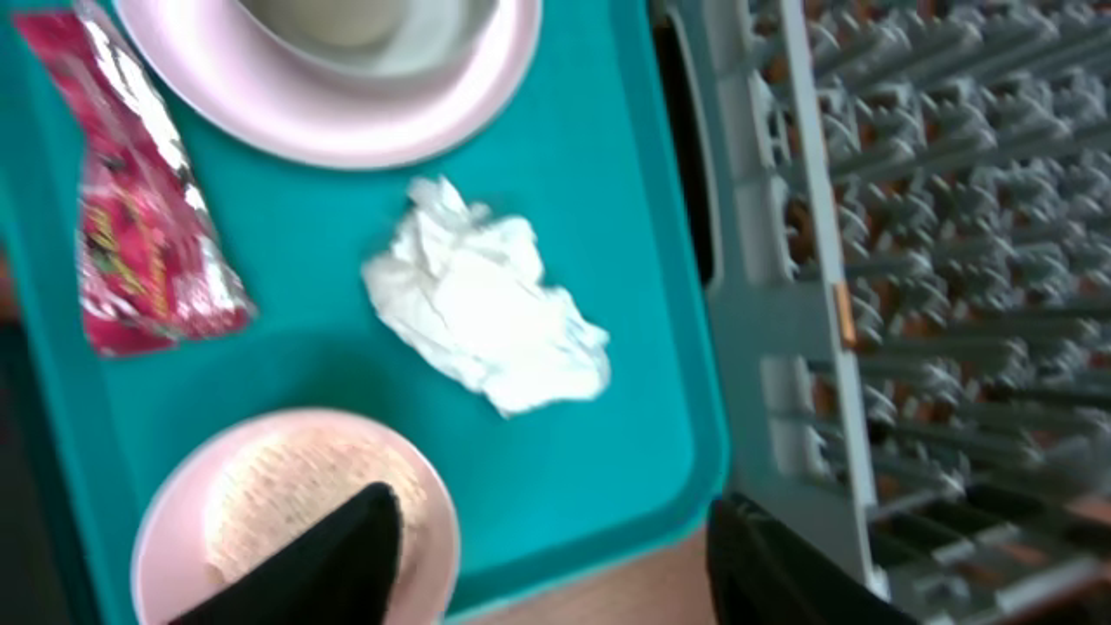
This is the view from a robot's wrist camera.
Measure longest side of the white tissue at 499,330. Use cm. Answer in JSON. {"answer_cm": 12.4}
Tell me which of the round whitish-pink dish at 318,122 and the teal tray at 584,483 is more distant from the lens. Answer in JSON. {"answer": "teal tray"}
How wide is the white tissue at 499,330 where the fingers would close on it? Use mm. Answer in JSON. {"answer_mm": 72}
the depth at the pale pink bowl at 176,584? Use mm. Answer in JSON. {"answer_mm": 225}
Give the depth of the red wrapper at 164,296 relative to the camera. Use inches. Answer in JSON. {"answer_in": 9.5}
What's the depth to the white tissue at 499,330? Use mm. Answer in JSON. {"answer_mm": 256}
